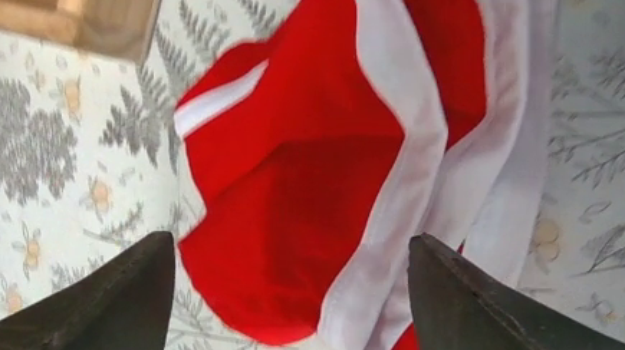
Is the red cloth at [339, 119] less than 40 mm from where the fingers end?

No.

